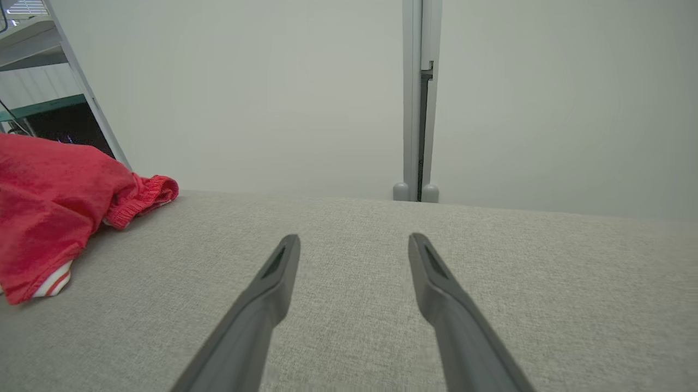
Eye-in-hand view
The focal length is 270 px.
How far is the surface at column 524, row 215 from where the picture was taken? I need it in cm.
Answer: About 29.7 centimetres.
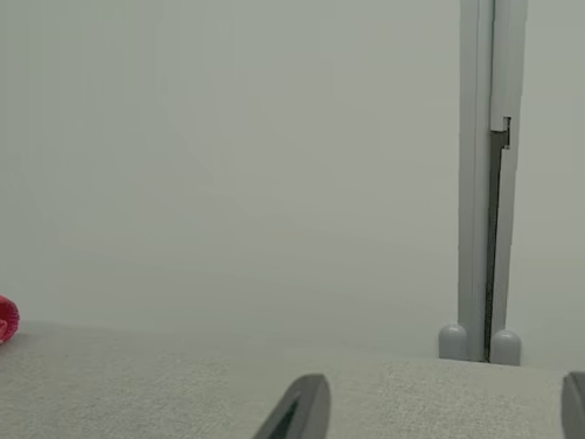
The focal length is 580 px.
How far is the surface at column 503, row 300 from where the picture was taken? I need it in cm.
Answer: About 69.7 centimetres.
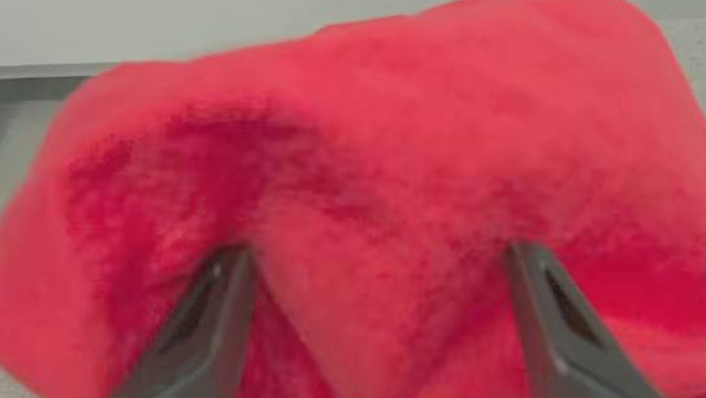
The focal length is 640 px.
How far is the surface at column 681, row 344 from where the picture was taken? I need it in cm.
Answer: About 10.8 centimetres.
